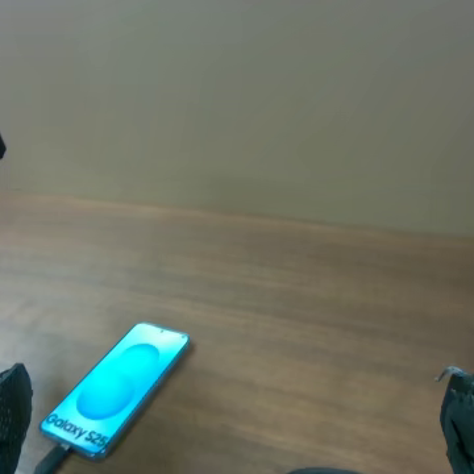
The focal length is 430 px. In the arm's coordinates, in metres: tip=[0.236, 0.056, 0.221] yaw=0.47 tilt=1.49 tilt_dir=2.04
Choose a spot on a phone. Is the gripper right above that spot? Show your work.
Phone: pixel (88, 420)
Spot straight below the gripper: below the picture
Error right in the picture ≈ -0.135 m
Error up in the picture ≈ 0.169 m
Picture right, in the arm's axes = (cos(yaw), sin(yaw)) = (cos(0.47), sin(0.47)) = (0.892, 0.453)
Picture up, in the arm's axes = (-sin(yaw), cos(yaw)) = (-0.453, 0.892)
Move = error right × picture right + error up × picture up = -0.135 × (0.892, 0.453) + 0.169 × (-0.453, 0.892) = (-0.197, 0.090) m
Target = tip + move = (0.236, 0.056) + (-0.197, 0.090) = (0.039, 0.146) m
Length of the move = √((-0.197)² + 0.090²) = 0.217 m
Lined up (within 0.02 m)? 0.217 ≥ 0.02, so no
